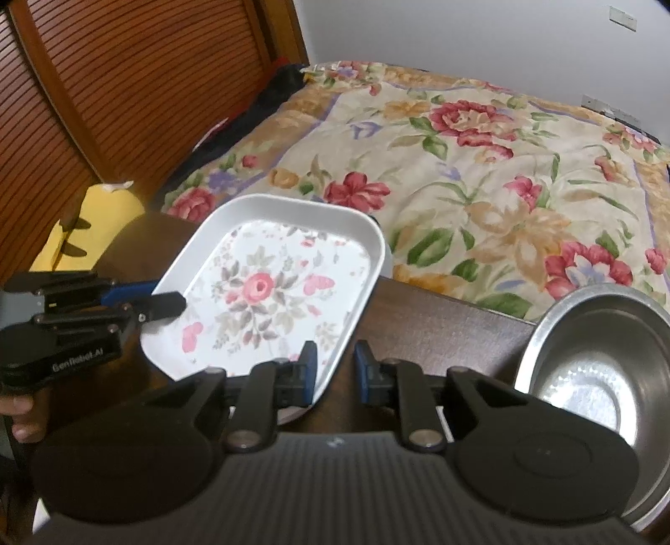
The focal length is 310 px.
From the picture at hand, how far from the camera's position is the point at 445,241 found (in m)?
0.519

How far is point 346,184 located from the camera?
64.5cm

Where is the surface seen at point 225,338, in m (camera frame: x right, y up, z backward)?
(-0.066, -0.038, -0.175)

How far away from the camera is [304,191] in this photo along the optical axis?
0.647 m

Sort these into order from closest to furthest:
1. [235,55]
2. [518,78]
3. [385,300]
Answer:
[385,300] < [235,55] < [518,78]

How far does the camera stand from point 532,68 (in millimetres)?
1108

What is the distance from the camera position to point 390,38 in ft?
4.489

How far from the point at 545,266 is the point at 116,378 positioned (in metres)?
0.615

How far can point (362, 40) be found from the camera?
1443 mm

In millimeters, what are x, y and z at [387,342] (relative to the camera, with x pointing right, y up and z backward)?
(28, -37, -166)

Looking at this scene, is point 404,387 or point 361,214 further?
point 361,214

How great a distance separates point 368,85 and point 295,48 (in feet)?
3.560

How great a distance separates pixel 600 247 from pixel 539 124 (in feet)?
1.506

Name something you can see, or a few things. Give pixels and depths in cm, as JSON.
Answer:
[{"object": "steel bowl", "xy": [595, 368], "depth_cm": 12.2}, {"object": "white rectangular plate", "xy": [260, 294], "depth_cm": 19.7}]

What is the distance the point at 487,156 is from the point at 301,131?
487mm

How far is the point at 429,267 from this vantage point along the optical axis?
1.640 feet

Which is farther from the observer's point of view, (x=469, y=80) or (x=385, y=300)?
(x=469, y=80)

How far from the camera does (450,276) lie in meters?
0.485
